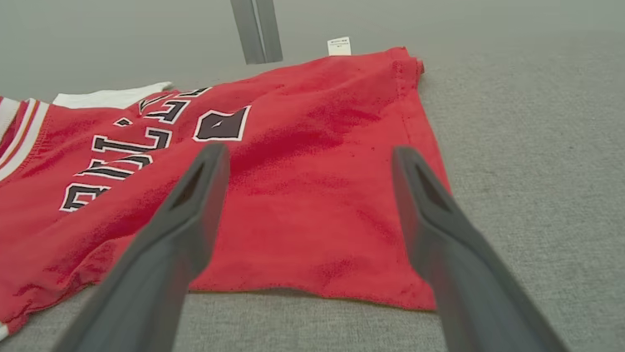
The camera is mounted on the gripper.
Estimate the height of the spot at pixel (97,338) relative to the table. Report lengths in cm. ~14.1 cm
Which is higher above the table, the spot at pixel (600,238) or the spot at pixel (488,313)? The spot at pixel (488,313)
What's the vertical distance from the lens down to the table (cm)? ~19.5 cm
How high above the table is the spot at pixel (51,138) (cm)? ~2.0 cm
